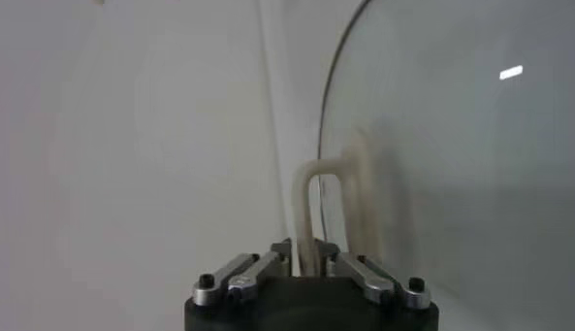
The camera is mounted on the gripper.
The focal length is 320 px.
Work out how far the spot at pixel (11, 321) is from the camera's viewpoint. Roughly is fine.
18 inches, roughly.
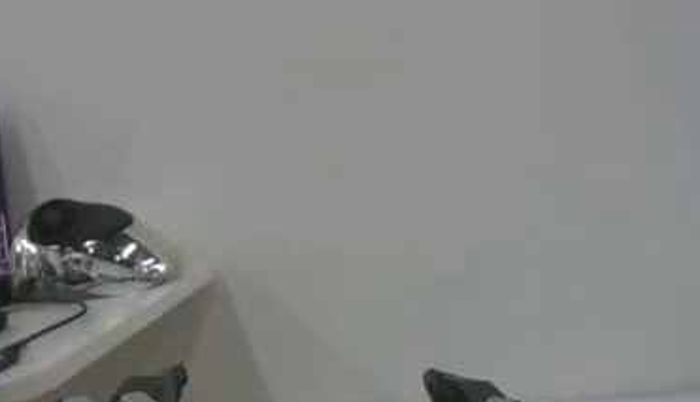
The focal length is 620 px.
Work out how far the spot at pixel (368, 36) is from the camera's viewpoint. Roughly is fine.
27 inches, roughly.
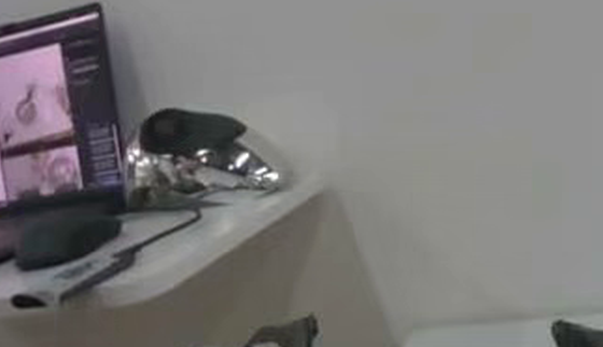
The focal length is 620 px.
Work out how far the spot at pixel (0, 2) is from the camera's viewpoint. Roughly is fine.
34 inches, roughly.
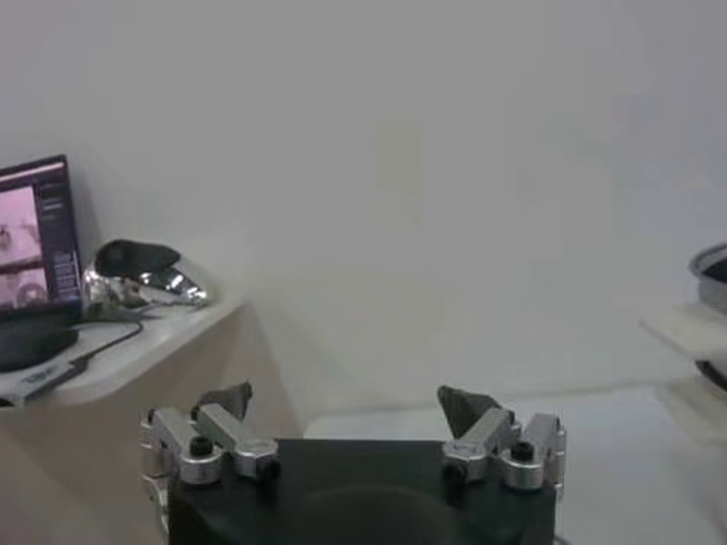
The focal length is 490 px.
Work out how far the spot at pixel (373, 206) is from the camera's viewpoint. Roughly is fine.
27 inches, roughly.
